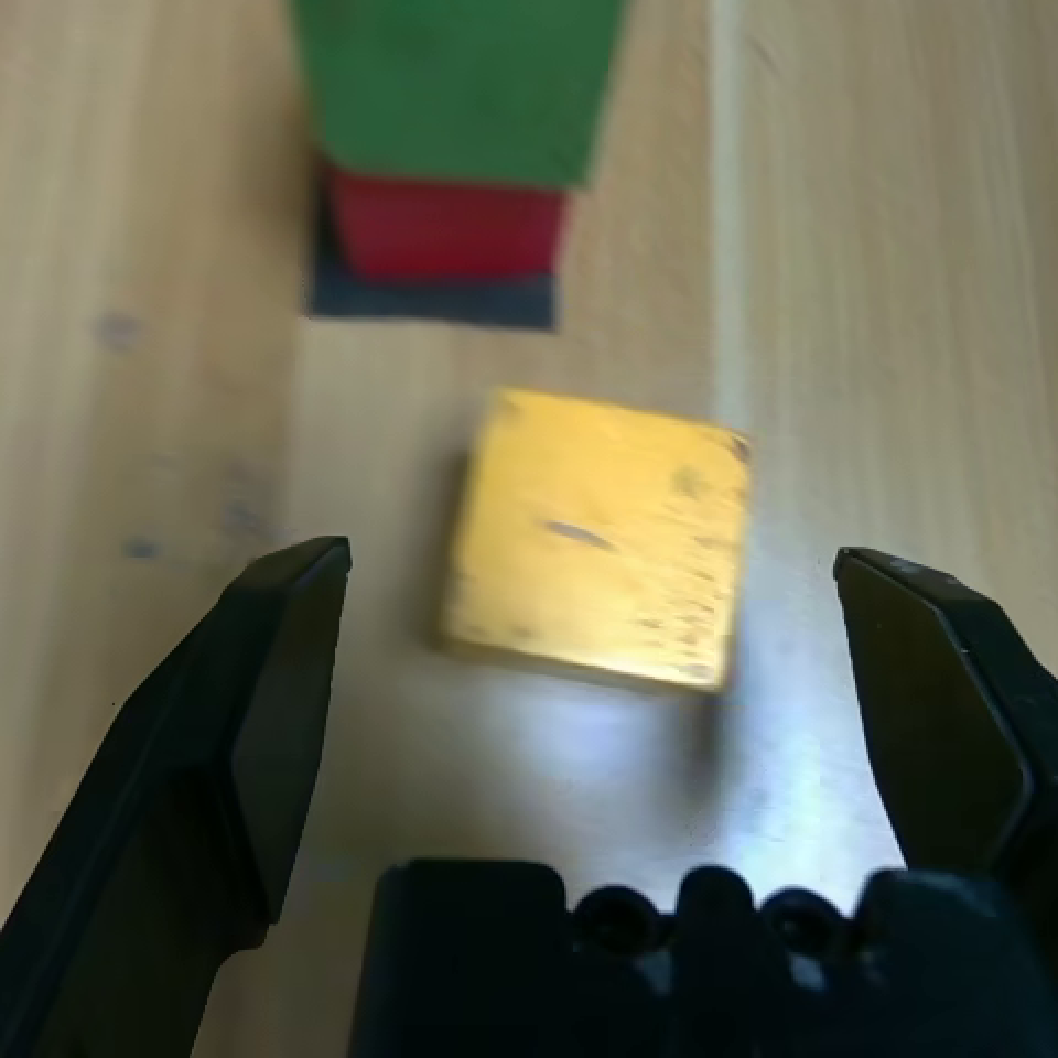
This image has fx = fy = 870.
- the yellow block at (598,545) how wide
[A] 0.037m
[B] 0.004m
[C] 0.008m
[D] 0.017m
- A
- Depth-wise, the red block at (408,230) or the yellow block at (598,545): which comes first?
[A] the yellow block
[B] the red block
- A
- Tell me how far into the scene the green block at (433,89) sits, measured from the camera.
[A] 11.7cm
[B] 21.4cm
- A
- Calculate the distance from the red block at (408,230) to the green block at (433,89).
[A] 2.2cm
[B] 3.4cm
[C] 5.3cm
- B
